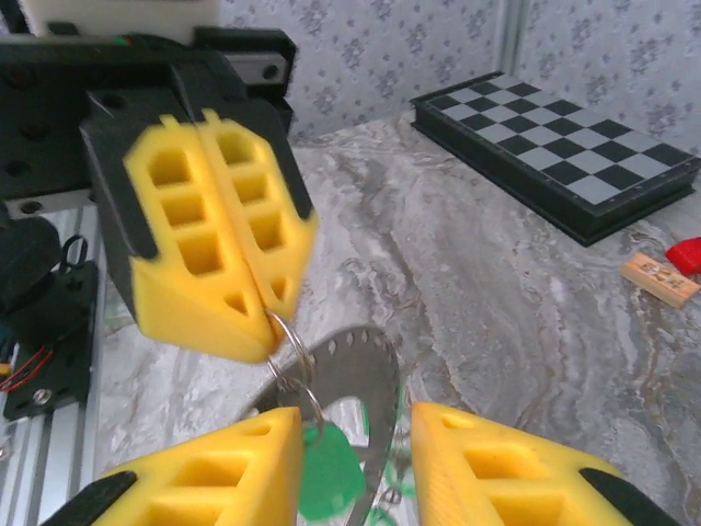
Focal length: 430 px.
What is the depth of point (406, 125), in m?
0.70
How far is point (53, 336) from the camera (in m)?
0.42
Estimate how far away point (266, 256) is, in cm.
11.2
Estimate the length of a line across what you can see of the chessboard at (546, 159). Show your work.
True span ≈ 36.6 cm
Opposite edges: (413, 100), (658, 209)
Span in pixels = sqrt((658 - 413)^2 + (209 - 100)^2) = 268 px
